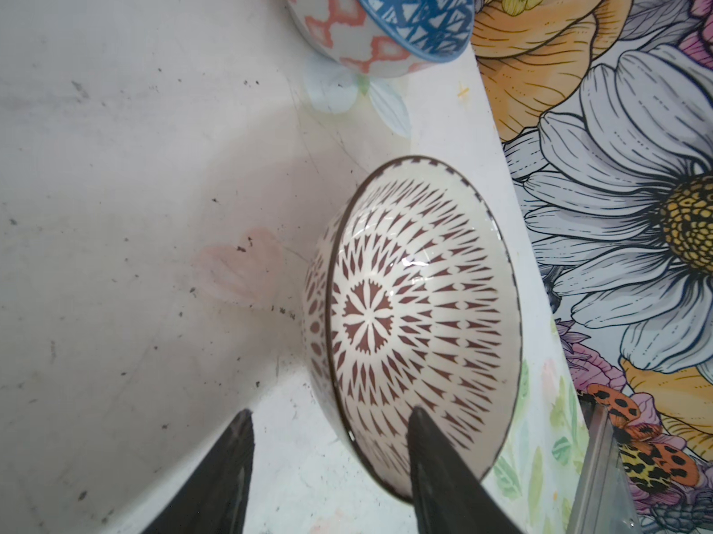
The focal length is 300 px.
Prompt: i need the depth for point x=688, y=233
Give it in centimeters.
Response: Roughly 31cm from the viewpoint.

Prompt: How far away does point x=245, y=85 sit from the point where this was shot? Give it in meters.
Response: 0.13m.

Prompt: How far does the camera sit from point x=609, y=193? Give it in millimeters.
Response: About 337mm.

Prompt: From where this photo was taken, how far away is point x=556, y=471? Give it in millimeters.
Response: 307mm.

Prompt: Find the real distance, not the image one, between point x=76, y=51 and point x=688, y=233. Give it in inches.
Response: About 18in.

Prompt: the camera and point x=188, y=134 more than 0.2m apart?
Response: no

